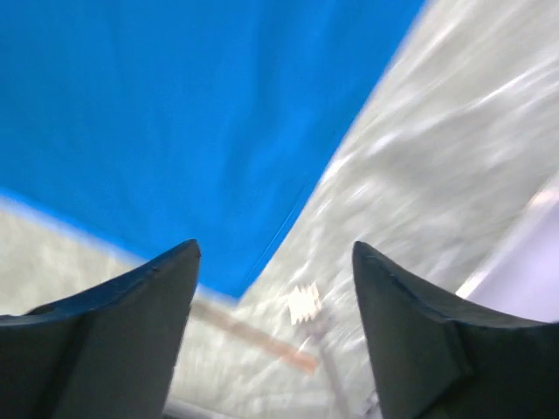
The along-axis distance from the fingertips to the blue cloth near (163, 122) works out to 14 centimeters.
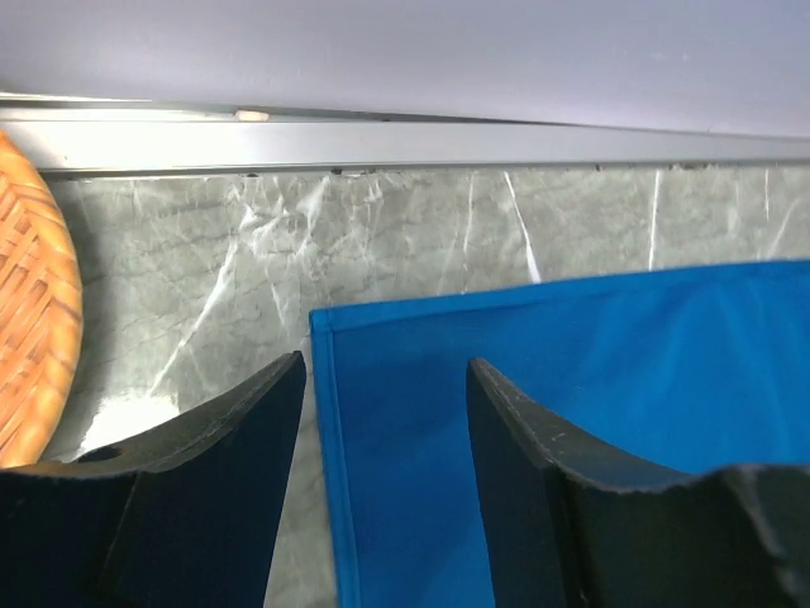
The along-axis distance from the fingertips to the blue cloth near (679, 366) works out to 5 centimeters.
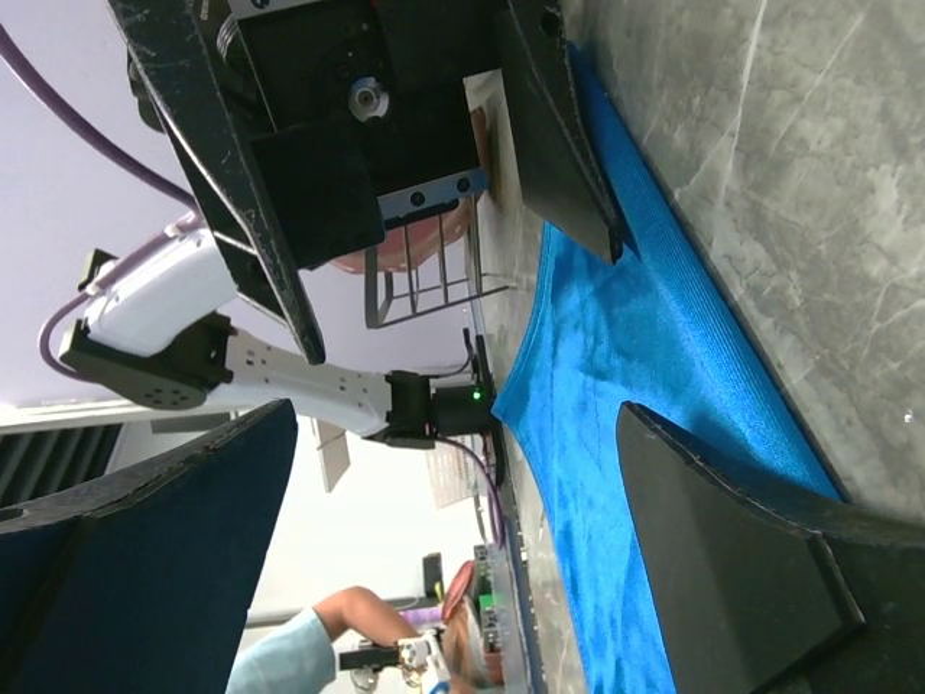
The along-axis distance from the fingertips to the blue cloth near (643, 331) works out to 3 centimeters.
